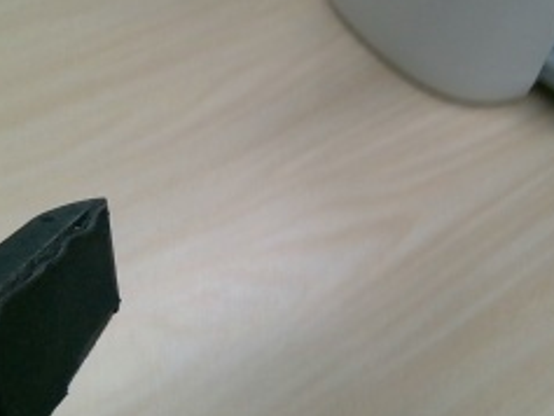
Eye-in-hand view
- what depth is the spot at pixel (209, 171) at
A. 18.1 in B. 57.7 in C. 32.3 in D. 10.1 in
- D.
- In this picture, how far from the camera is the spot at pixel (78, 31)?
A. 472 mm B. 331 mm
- B.
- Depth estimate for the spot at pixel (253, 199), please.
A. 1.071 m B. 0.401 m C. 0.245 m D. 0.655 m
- C.
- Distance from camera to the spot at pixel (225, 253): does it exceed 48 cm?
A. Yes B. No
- B.
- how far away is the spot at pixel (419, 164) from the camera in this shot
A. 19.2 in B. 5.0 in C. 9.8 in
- C.
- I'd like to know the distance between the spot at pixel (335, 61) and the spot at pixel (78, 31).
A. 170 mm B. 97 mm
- A.
